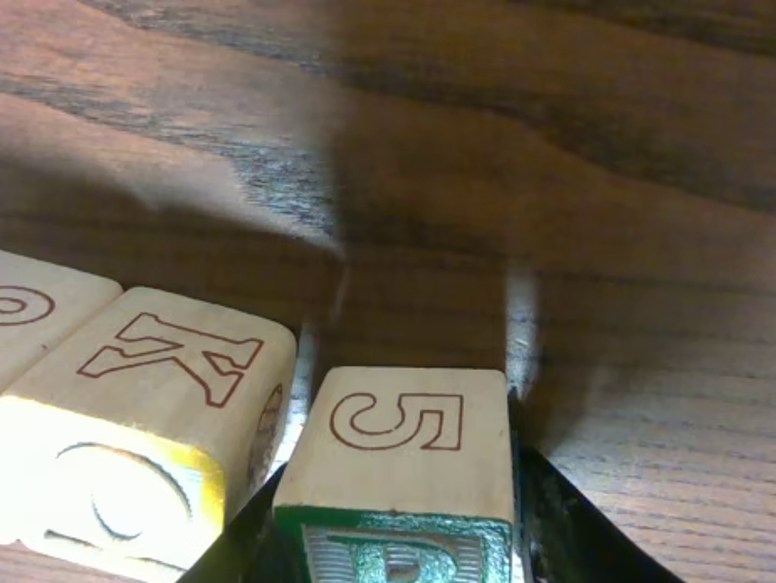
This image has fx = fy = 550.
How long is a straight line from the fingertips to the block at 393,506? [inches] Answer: 1.1
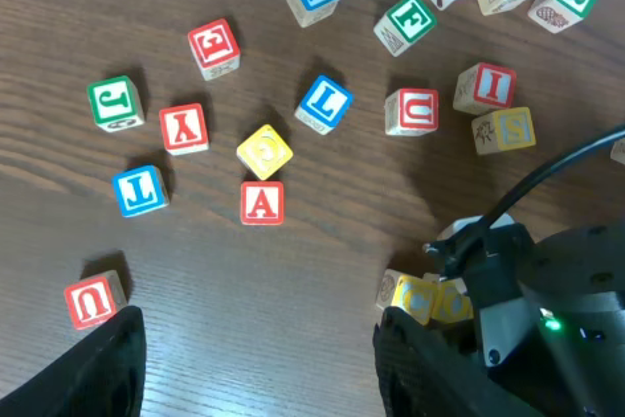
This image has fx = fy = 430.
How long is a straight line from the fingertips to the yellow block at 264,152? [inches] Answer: 8.7
